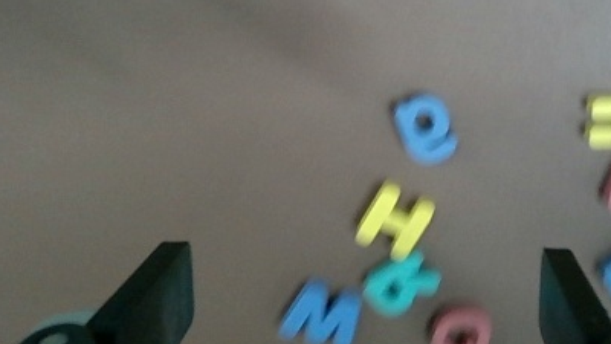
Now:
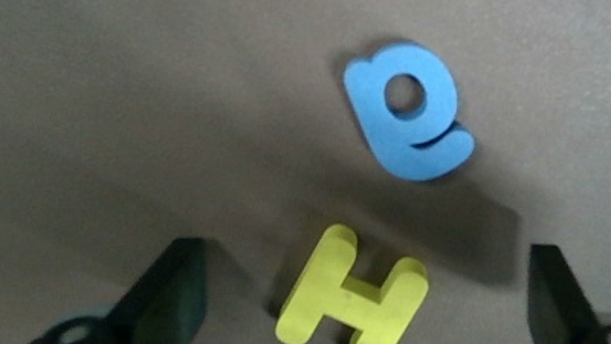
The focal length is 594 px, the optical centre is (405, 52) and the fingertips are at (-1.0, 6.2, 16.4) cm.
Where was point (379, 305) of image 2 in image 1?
[409, 222]
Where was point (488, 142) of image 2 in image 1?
[464, 144]
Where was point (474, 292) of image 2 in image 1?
[457, 217]
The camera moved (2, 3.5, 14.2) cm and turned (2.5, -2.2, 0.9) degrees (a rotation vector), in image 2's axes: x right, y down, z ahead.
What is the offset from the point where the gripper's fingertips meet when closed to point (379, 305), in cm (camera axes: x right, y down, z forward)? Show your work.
Match in image 1: (409, 222)
Lens distortion: small
Corrected for the turn = (409, 222) rotated by (-2.5, 2.2, -0.9) degrees = (435, 250)
Parallax in x = 435 − 379 = 56 px
Pixels from centre = 435 − 405 = 30 px
Depth = (focal length × move right − pixels from centre × move ahead) / parallax = (594 × 2 − 30 × 14.2) / 56 = (1188 − 426) / 56 = 762 / 56 = 13.6 cm
Right of the camera = (x − centre x) × depth / focal length = (379 − 405) × 13.6 / 594 = -0.6 cm
Down from the camera = (y − centre y) × depth / focal length = (305 − 52) × 13.6 / 594 = 5.8 cm
Offset = (right, down, depth) − fingertips = (-0.6, 5.8, 13.6) − (-1.0, 6.2, 16.4) = (0.4, -0.4, -2.8) cm
Between the fingers? maybe
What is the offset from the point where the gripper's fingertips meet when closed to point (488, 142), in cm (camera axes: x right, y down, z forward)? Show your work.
Match in image 1: (464, 144)
Lens distortion: small
Corrected for the turn = (464, 144) rotated by (-2.5, 2.2, -0.9) degrees = (489, 170)
Parallax in y = 170 − 142 = 28 px
Pixels from centre = 170 − 52 = 118 px
Depth = (focal length × move down − pixels from centre × move ahead) / parallax = (594 × 3.5 − 118 × 14.2) / 28 = (2079 − 1675.6) / 28 = 403.4 / 28 = 14.4 cm
Right of the camera = (x − centre x) × depth / focal length = (488 − 405) × 14.4 / 594 = 2.0 cm
Down from the camera = (y − centre y) × depth / focal length = (142 − 52) × 14.4 / 594 = 2.2 cm
Offset = (right, down, depth) − fingertips = (2.0, 2.2, 14.4) − (-1.0, 6.2, 16.4) = (3.0, -4.0, -2.0) cm
Between the fingers? no
